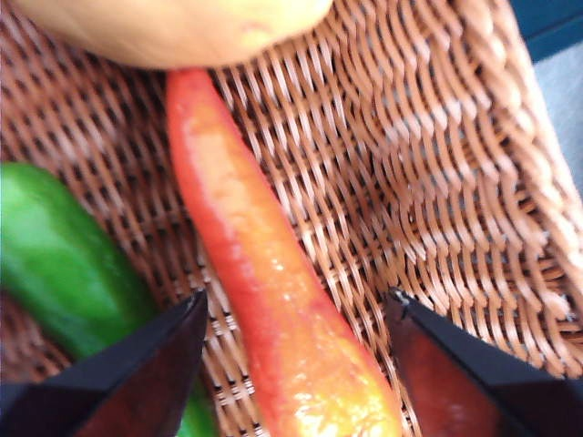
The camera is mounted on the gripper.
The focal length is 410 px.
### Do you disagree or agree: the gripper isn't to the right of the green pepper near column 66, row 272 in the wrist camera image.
disagree

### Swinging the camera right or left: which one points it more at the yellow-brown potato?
left

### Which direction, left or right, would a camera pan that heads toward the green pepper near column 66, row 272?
left

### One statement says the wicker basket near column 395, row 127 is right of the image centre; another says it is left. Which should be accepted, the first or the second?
the first

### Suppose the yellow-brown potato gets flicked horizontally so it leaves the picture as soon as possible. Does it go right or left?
left

